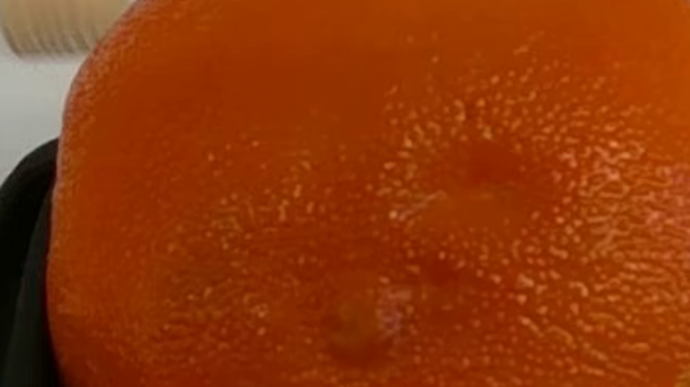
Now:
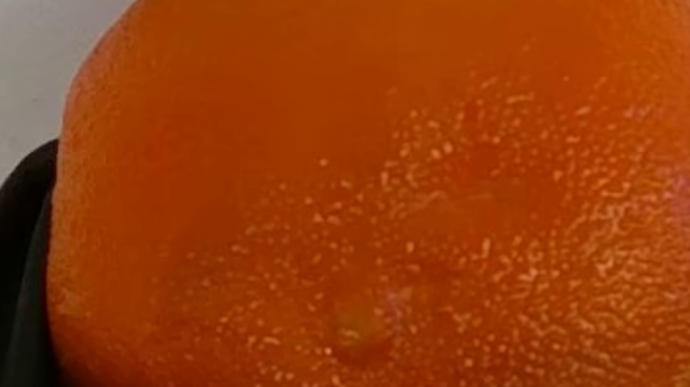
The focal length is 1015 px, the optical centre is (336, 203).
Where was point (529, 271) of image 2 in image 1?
moved
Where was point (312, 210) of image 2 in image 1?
moved
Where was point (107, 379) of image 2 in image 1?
on the gripper
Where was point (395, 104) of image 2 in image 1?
moved
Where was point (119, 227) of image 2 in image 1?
on the gripper
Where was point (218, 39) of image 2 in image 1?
on the gripper
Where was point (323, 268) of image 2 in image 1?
moved
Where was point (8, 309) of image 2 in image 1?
on the gripper
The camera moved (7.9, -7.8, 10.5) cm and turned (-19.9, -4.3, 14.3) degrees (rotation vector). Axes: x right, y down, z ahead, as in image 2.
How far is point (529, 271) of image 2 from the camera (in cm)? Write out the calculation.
Same point in image 1: it moved, so can't triangulate
Depth by eye ≈ 7.1 cm
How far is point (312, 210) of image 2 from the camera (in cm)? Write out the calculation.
Same point in image 1: it moved, so can't triangulate
Depth by eye ≈ 7.3 cm
